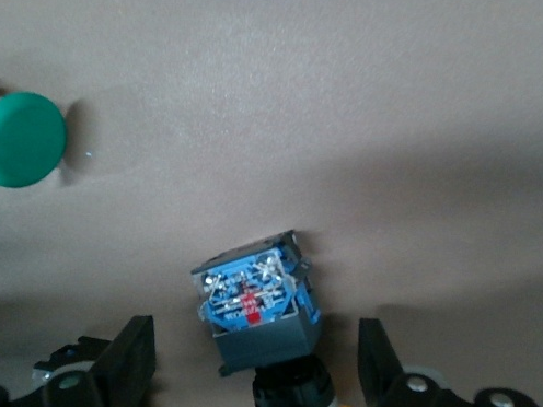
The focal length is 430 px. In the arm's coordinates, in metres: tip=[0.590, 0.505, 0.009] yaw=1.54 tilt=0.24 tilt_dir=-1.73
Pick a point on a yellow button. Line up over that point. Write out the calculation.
Yellow button: pixel (260, 313)
Where the gripper would land: (259, 334)
Error right in the image ≈ 0.006 m
Error up in the image ≈ 0.015 m
Image right, in the arm's axes = (cos(yaw), sin(yaw)) = (cos(1.54), sin(1.54)) = (0.031, 1.000)
Image up, in the arm's axes = (-sin(yaw), cos(yaw)) = (-1.000, 0.031)
Move = error right × image right + error up × image up = 0.006 × (0.031, 1.000) + 0.015 × (-1.000, 0.031) = (-0.015, 0.006) m
New position = tip + move = (0.590, 0.505) + (-0.015, 0.006) = (0.575, 0.511) m
Distance to move = √((-0.015)² + 0.006²) = 0.016 m
Lined up before the move (within 0.02 m)? 0.016 < 0.02, so yes
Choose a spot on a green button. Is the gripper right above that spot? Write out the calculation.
Green button: pixel (14, 140)
Where the gripper would land: (259, 334)
Error right in the image ≈ -0.088 m
Error up in the image ≈ 0.075 m
Image right, in the arm's axes = (cos(yaw), sin(yaw)) = (cos(1.54), sin(1.54)) = (0.031, 1.000)
Image up, in the arm's axes = (-sin(yaw), cos(yaw)) = (-1.000, 0.031)
Move = error right × image right + error up × image up = -0.088 × (0.031, 1.000) + 0.075 × (-1.000, 0.031) = (-0.078, -0.086) m
New position = tip + move = (0.590, 0.505) + (-0.078, -0.086) = (0.512, 0.419) m
Distance to move = √((-0.078)² + (-0.086)²) = 0.116 m
Lined up (within 0.02 m)? 0.116 ≥ 0.02, so no
